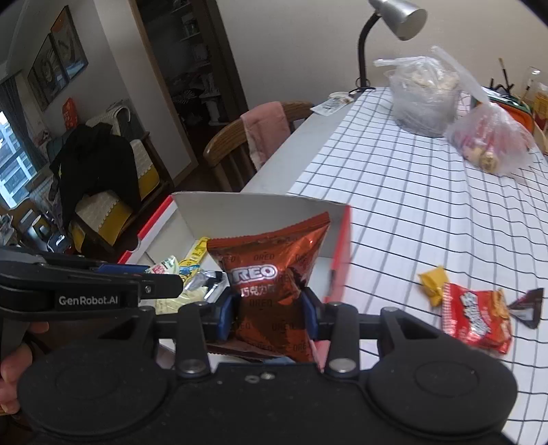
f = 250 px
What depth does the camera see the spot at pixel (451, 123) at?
Roughly 49.8 centimetres.
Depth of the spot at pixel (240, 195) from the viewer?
Roughly 34.5 centimetres.
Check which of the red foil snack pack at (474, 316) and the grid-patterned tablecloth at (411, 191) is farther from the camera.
The more distant is the grid-patterned tablecloth.
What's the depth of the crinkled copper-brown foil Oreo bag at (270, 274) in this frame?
About 12.2 centimetres.
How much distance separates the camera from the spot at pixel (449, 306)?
Roughly 24.8 centimetres from the viewpoint.
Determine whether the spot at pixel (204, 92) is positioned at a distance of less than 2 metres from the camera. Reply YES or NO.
NO.
